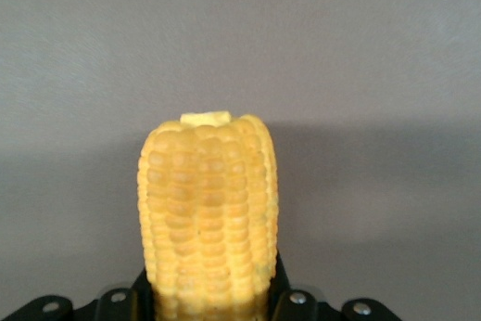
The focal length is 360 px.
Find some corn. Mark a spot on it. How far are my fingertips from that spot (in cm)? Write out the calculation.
Where the fingertips would meet: pixel (219, 268), depth ~ 16.4 cm
Corn: pixel (207, 166), depth ~ 10.8 cm
Ahead = object depth - fingertip depth = 10.8 - 16.4 = -5.6 cm
Right of the fingertips ~ 0.0 cm
Down from the fingertips ~ -5.1 cm
Total distance = sqrt(ahead**2 + right**2 + down**2) = sqrt((-5.6)**2 + 0.0**2 + (-5.1)**2) = 7.6 cm
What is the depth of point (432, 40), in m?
0.16
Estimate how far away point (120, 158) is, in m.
0.17
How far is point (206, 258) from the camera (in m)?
0.11
